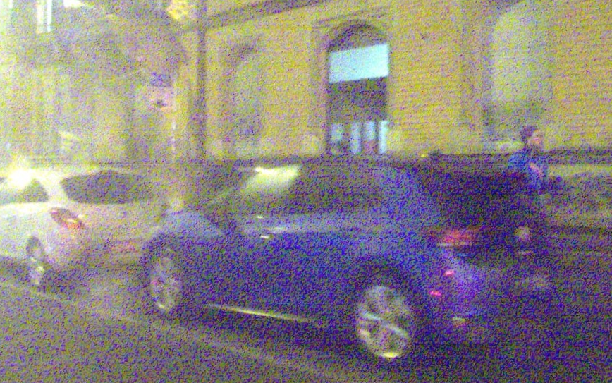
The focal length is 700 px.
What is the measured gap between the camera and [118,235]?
8.99 m

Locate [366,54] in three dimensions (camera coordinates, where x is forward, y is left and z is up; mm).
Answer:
(12033, -1057, 2293)

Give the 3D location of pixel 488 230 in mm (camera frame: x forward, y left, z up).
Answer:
(4581, -1215, -259)

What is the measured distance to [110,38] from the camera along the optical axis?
1420 centimetres

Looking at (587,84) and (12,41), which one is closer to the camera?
(587,84)

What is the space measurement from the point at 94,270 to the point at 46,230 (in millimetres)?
726

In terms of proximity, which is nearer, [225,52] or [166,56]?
[225,52]

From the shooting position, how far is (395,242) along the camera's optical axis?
4942 millimetres

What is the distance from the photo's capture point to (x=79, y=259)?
8.71 m

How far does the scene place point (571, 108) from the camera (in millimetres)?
7894

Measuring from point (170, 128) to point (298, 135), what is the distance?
3.50 meters

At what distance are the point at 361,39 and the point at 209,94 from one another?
3.92 m

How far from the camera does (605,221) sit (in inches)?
298

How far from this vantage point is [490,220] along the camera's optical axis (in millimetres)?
4763

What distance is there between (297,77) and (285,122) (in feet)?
2.49

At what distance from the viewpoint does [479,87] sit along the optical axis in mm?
9102

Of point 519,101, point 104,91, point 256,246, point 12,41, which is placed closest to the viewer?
point 256,246

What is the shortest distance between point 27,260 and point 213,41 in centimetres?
585

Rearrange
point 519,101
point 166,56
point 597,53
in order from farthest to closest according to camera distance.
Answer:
point 166,56 > point 519,101 > point 597,53

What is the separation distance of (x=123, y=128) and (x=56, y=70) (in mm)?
3817

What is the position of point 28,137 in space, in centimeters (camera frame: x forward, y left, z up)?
(1987, 726, 144)

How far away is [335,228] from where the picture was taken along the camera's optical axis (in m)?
5.37

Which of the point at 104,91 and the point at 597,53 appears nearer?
the point at 597,53
